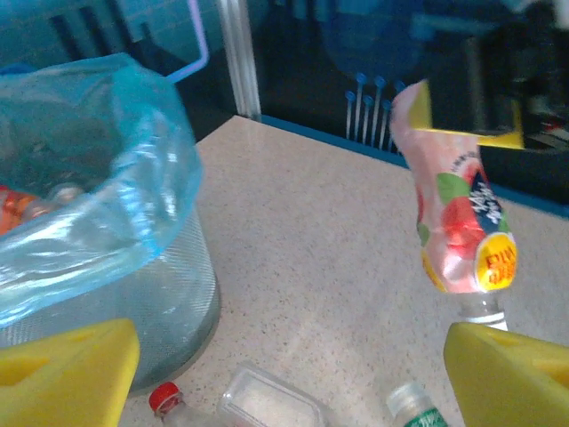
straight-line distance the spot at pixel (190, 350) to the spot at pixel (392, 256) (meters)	0.299
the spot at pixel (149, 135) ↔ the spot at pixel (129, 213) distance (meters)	0.056
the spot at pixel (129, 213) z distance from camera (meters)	0.223
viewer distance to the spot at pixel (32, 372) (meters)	0.072
